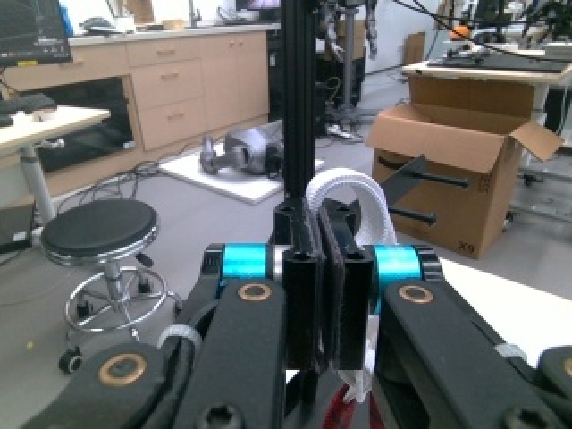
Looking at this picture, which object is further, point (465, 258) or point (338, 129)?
point (338, 129)

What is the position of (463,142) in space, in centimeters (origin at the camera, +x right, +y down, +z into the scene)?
(64.5, -26.4, 142.7)

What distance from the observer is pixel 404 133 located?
1.57m

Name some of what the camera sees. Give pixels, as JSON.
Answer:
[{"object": "white strap", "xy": [374, 208]}]

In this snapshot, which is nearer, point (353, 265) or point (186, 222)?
point (353, 265)

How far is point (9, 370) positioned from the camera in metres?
1.13

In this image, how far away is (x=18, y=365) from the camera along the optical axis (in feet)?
3.78

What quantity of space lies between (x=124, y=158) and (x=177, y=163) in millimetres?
348

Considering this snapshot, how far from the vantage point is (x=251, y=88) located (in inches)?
128.37

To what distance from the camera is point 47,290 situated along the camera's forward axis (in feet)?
4.81

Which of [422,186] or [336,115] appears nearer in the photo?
[422,186]

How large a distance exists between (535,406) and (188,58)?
9.738 ft

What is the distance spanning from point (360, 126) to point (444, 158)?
82.37 inches

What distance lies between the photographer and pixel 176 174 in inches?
96.47

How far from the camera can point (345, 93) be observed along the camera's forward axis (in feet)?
11.63

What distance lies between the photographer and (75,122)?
1255 mm

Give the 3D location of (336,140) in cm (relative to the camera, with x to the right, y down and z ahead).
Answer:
(42.1, -61.9, 324.4)

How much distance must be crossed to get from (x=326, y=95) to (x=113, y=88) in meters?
1.93
